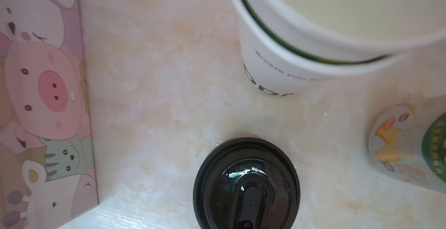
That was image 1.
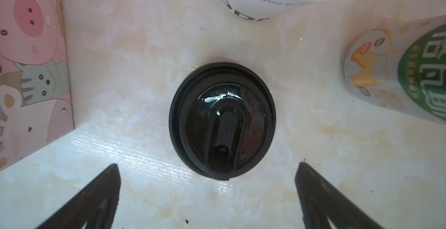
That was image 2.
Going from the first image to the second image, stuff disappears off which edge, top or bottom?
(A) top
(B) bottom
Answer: A
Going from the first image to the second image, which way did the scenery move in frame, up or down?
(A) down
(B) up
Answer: B
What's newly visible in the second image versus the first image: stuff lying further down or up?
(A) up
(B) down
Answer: B
